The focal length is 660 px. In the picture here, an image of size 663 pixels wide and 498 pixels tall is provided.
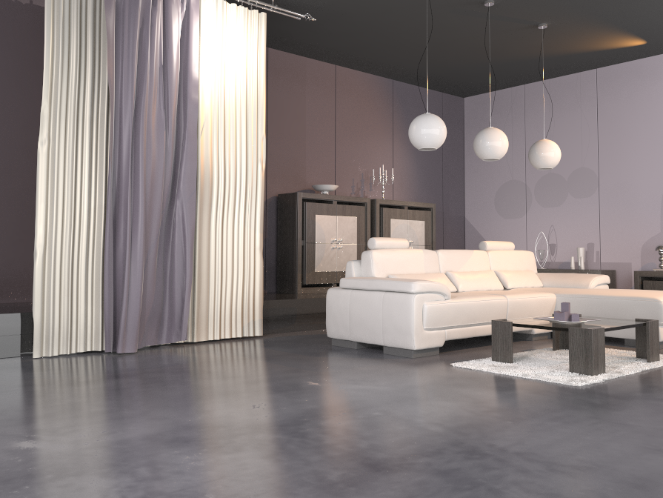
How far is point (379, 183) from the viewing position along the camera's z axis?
27.2 feet

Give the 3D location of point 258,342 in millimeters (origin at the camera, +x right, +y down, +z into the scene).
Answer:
(-591, 754, 5384)

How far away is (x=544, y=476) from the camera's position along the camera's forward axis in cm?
214

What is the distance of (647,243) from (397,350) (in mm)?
4280

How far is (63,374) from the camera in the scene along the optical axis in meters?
3.88

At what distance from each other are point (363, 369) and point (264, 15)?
3.32 metres

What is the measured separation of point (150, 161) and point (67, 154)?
0.57 m

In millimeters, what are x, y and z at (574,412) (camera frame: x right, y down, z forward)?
(1100, 738, 3019)

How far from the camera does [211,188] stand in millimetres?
5365

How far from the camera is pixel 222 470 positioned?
2.18 metres

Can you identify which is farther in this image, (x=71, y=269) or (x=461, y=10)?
(x=461, y=10)

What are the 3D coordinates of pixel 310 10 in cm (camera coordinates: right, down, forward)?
(-19, -224, 604)

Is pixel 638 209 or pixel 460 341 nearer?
pixel 460 341

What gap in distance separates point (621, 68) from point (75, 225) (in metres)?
6.38

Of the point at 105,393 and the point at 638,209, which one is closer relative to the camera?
the point at 105,393

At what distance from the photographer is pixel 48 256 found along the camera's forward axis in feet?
14.9

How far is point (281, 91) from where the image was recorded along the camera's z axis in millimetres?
7276

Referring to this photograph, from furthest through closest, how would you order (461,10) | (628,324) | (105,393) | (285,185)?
1. (285,185)
2. (461,10)
3. (628,324)
4. (105,393)

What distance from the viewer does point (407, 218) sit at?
26.3ft

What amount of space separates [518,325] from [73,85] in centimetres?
348

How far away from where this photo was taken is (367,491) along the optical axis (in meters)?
2.00

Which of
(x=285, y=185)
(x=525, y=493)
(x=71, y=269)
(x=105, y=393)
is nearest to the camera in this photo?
(x=525, y=493)

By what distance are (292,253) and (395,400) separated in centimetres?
387
